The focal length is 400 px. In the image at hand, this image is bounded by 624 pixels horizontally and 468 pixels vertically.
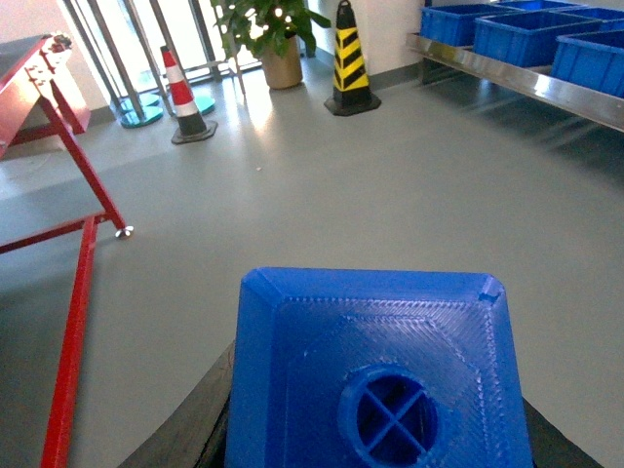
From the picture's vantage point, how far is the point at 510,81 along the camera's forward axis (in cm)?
190.5

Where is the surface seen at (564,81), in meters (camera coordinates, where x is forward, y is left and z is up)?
(1.651, -1.029, 0.689)

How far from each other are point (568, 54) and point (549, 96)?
17.1cm

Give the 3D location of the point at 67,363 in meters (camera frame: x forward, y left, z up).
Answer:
(1.180, 0.763, -0.361)

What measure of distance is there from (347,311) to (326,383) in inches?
0.47

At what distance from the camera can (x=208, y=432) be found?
0.215 ft

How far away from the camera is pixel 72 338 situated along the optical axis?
1.251 metres

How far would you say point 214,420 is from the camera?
0.219 ft

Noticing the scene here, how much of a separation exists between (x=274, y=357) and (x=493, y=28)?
236.3 cm

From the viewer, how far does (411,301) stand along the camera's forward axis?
0.067m

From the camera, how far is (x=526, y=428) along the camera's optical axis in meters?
0.064

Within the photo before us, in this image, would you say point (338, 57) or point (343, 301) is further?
point (338, 57)

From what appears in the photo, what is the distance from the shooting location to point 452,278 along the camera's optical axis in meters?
0.070

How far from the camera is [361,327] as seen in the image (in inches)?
2.56

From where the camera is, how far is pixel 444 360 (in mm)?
64

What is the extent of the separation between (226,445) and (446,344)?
1.58 inches

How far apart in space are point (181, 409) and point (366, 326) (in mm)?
37

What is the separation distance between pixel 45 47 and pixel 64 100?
0.675 ft

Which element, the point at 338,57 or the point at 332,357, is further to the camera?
the point at 338,57

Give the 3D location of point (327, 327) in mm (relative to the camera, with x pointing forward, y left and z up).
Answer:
(64, -1, -14)
